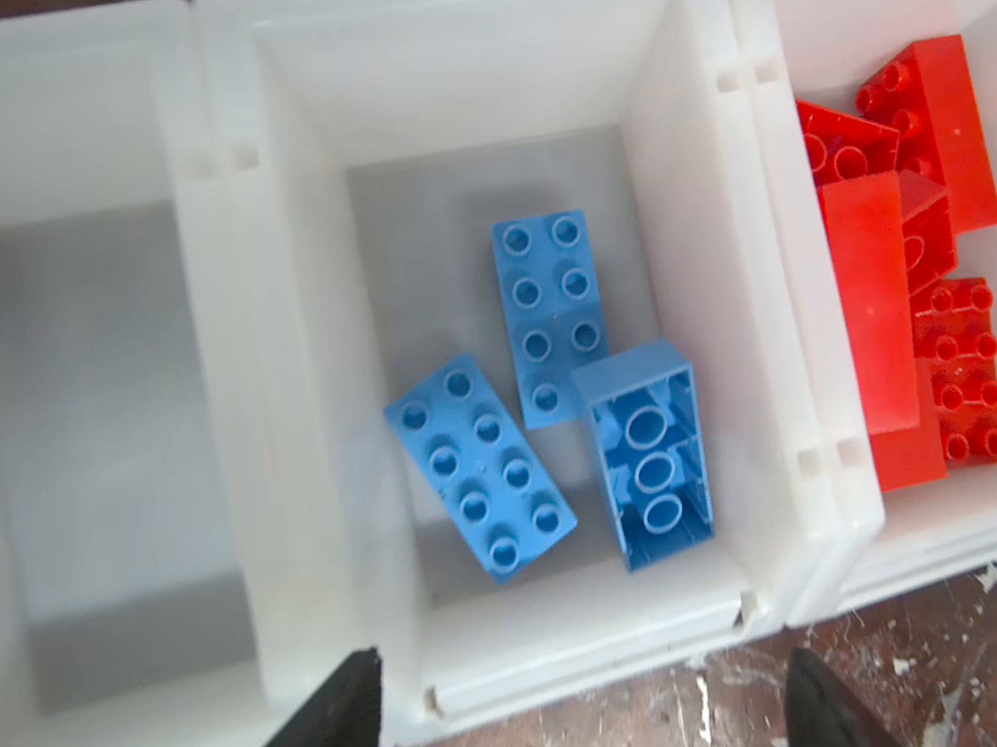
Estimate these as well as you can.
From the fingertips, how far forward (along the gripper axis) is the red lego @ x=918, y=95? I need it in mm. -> Approximately 153 mm
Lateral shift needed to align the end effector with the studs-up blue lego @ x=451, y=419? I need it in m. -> Left by 0.039 m
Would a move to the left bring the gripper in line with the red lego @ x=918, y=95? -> No
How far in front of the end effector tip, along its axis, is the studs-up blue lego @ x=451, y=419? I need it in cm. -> Approximately 9.2 cm
